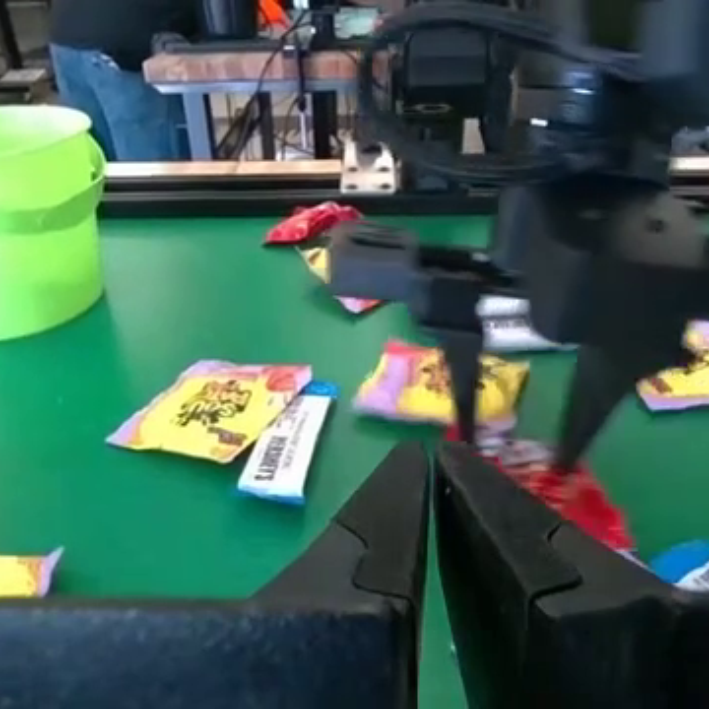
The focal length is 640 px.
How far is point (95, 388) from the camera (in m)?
0.35
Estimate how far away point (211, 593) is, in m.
0.24
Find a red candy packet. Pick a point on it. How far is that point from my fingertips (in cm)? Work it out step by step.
Where the fingertips would meet: at (436, 471), depth ~ 11.0 cm
Red candy packet: at (572, 493), depth ~ 27.1 cm
Forward = object depth - fingertip depth = 27.1 - 11.0 = 16.1 cm
Right of the fingertips ~ 7.3 cm
Down from the fingertips ~ 3.8 cm
Distance = sqrt(forward**2 + right**2 + down**2) = sqrt(16.1**2 + 7.3**2 + 3.8**2) = 18.1 cm
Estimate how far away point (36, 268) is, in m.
0.38
